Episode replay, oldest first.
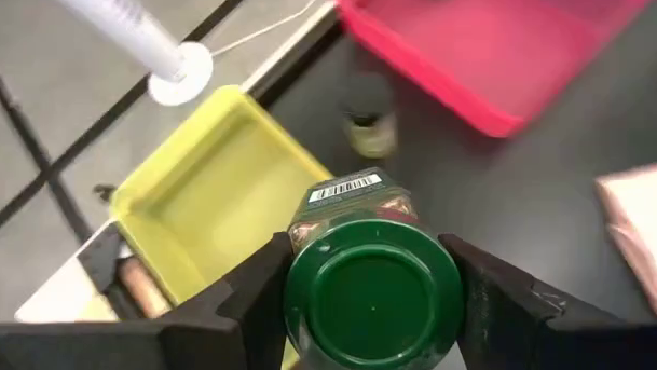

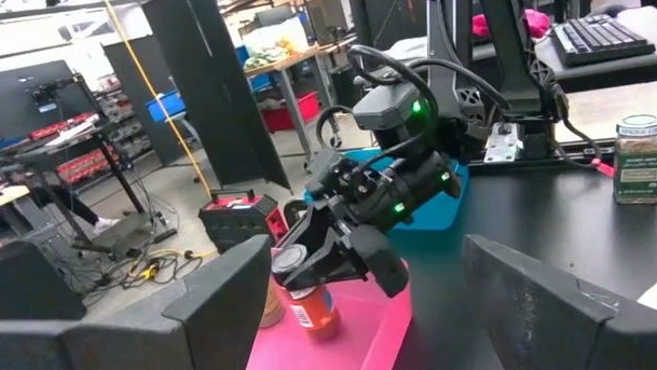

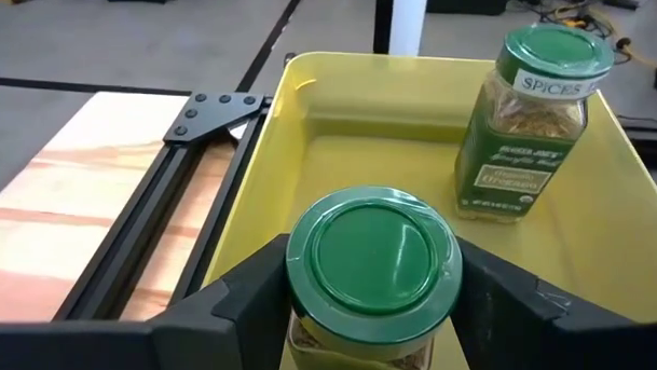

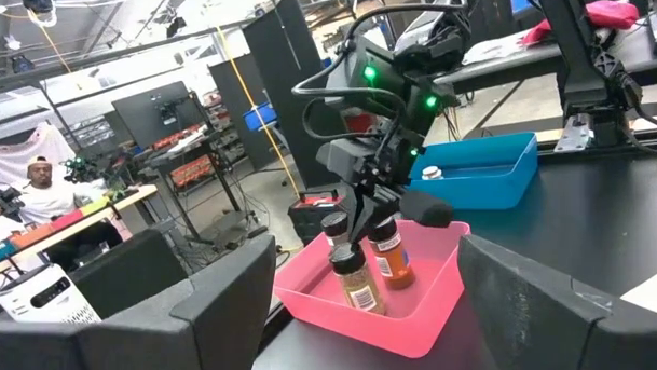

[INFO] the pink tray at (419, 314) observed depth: 36.1cm
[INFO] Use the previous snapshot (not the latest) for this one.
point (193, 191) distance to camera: 24.2cm
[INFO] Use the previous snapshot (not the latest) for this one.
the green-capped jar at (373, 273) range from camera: 8.0cm
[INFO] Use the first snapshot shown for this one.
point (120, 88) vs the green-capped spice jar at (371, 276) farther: point (120, 88)
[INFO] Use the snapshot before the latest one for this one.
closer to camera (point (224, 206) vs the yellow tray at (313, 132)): point (224, 206)
